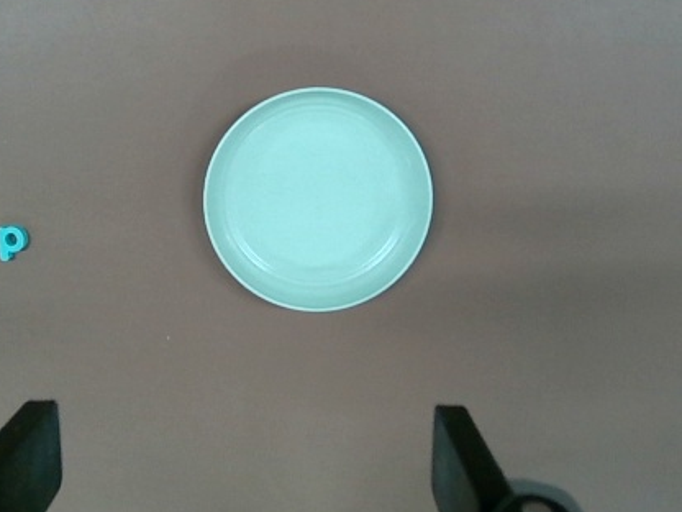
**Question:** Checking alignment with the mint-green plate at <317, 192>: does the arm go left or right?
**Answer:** right

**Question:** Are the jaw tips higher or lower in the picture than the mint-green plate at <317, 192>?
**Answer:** lower

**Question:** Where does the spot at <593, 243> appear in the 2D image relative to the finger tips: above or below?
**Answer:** above

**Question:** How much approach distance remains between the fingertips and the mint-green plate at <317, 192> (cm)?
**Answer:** ~40.8 centimeters

